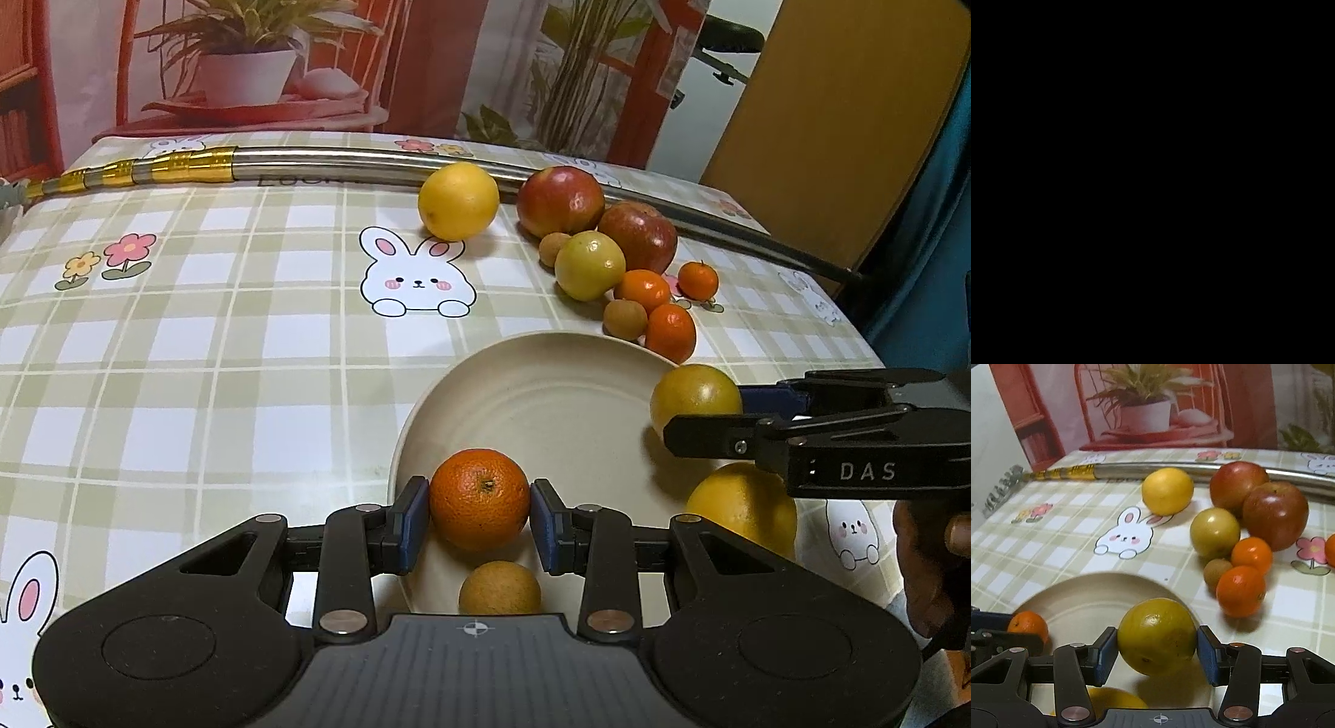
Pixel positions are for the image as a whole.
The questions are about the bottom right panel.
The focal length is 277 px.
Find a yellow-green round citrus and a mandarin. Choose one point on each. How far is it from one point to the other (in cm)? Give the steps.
Yellow-green round citrus: at (1157, 637), depth ~ 12.5 cm
Mandarin: at (1028, 627), depth ~ 20.4 cm
Gap in the image plane ~ 10.7 cm
Depth gap = 20.4 - 12.5 = 7.9 cm
Straight-line distance = sqrt(gap in the image plane**2 + depth gap**2) = sqrt(10.7**2 + 7.9**2) = 13.3 cm
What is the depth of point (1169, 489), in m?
0.300
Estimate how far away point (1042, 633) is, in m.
0.210
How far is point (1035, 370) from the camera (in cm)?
61.2
